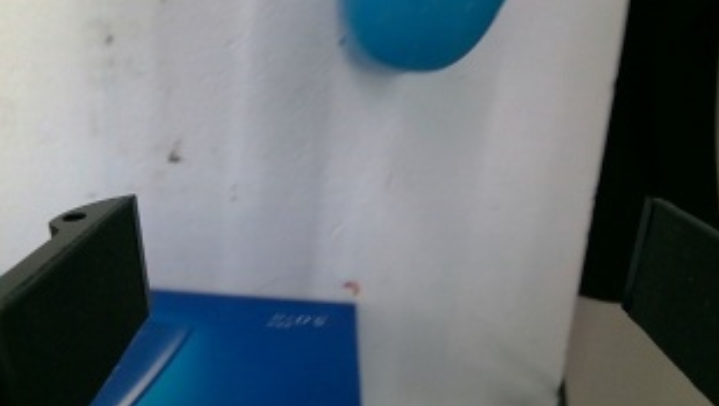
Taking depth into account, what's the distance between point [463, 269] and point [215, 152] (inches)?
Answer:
Estimated: 6.7 inches.
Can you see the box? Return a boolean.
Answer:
true
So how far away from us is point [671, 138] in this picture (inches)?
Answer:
About 15.9 inches.
